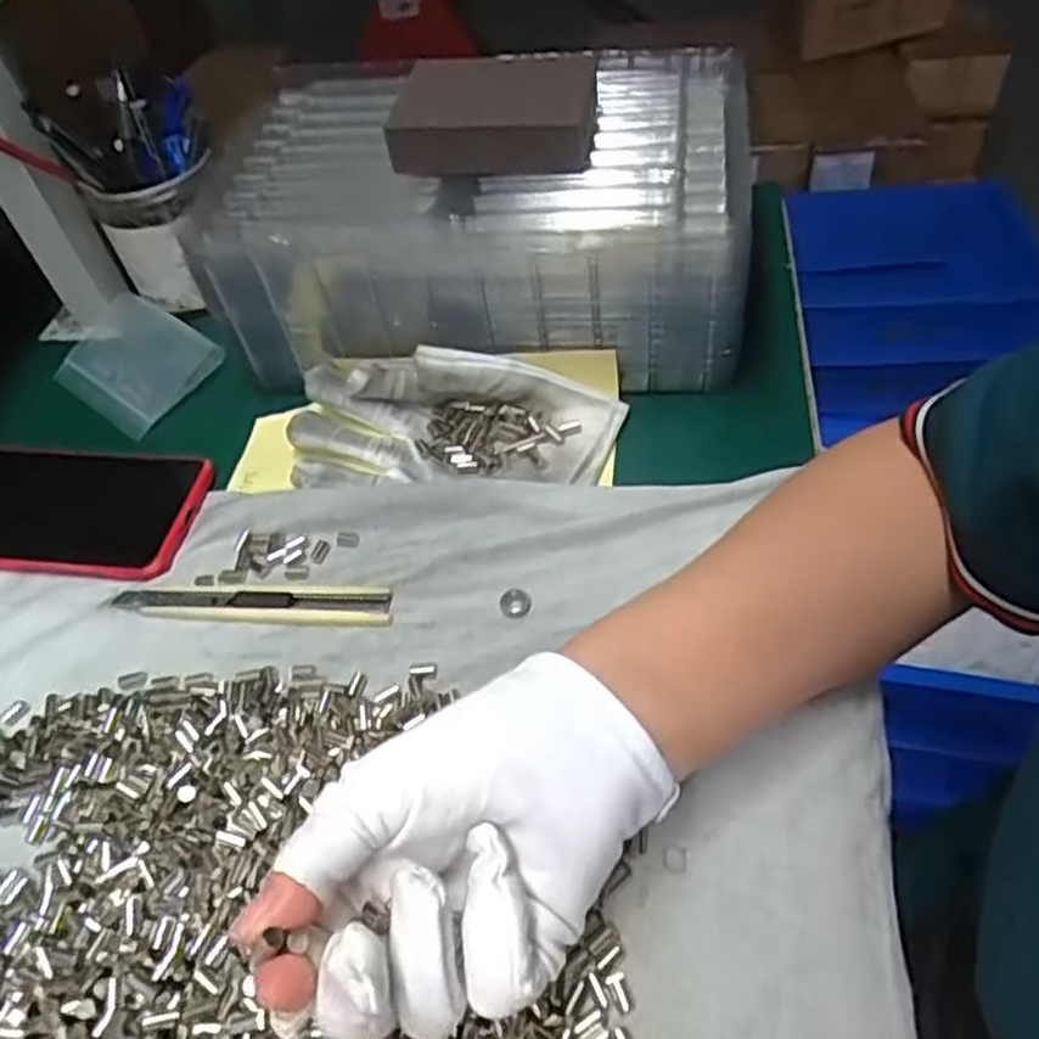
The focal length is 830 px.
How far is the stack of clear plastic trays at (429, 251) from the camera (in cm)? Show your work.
Edges: (178, 236), (752, 233)
Physical size across the view ≈ 32.8 cm
Size in pixels = sqrt((752 - 178)^2 + (236 - 233)^2) = 574 px
Depth = focal length * physical size / size in pixels = 830 * 32.8 / 574 = 47.4 cm
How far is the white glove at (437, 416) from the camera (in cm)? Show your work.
Edges: (293, 421), (626, 419)
Physical size across the view ≈ 17.3 cm
Size in pixels = sqrt((626 - 293)^2 + (421 - 419)^2) = 333 px
Depth = focal length * physical size / size in pixels = 830 * 17.3 / 333 = 43.1 cm
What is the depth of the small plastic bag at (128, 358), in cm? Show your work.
Edges: (86, 329), (181, 402)
Physical size across the view ≈ 7.3 cm
Size in pixels = sqrt((181 - 86)^2 + (402 - 329)^2) = 120 px
Depth = focal length * physical size / size in pixels = 830 * 7.3 / 120 = 50.5 cm
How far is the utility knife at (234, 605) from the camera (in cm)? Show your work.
Edges: (108, 603), (390, 609)
Physical size across the view ≈ 13.3 cm
Size in pixels = sqrt((390 - 108)^2 + (609 - 603)^2) = 282 px
Depth = focal length * physical size / size in pixels = 830 * 13.3 / 282 = 39.1 cm
